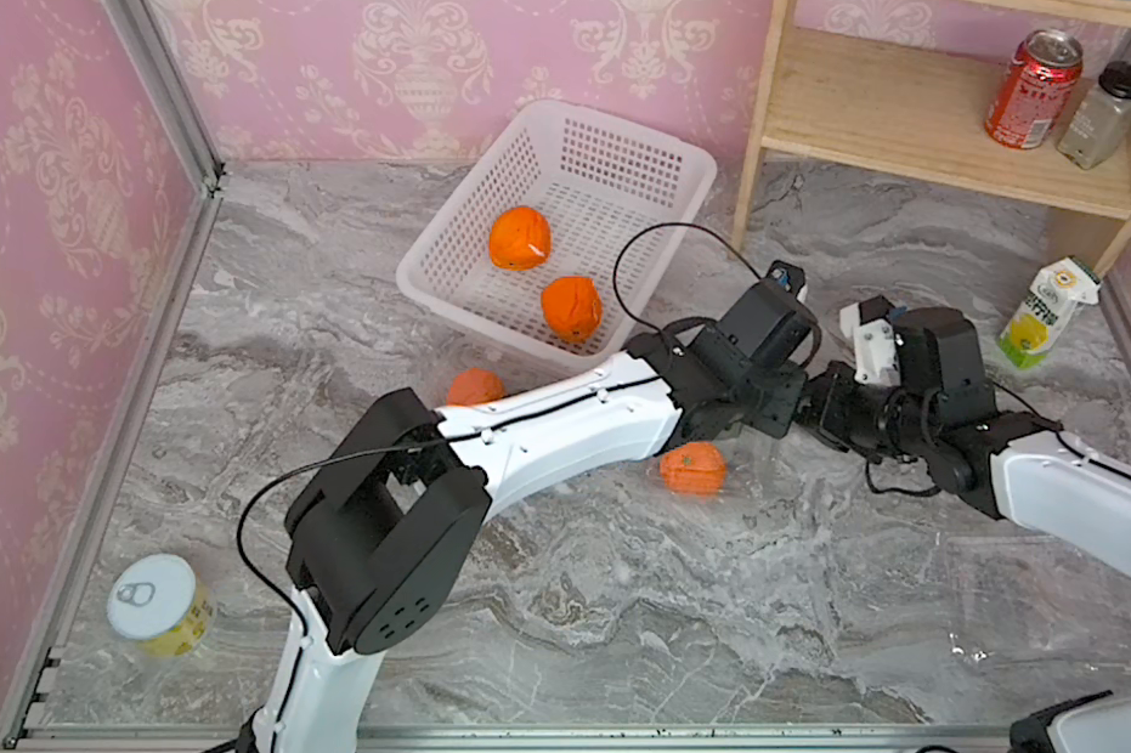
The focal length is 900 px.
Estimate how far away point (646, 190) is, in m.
1.16
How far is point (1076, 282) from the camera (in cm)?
93.2
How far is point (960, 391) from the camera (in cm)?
71.3
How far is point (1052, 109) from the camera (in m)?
0.90
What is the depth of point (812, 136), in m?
0.97
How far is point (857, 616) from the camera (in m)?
0.85
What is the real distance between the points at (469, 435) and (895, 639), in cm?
54.2
